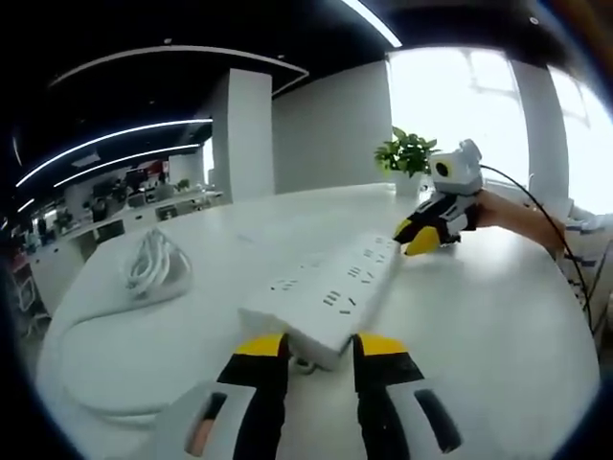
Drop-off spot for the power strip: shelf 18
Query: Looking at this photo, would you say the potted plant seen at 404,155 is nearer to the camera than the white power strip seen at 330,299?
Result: no
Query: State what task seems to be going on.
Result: Handling a power strip with two grippers
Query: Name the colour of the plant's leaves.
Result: The plant's leaves are green.
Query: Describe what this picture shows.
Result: Two yellow-tipped grippers are at either end of a white power strip on a white table in an office, with a coiled white cable and a green plant nearby.
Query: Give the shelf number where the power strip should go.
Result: Shelf 18
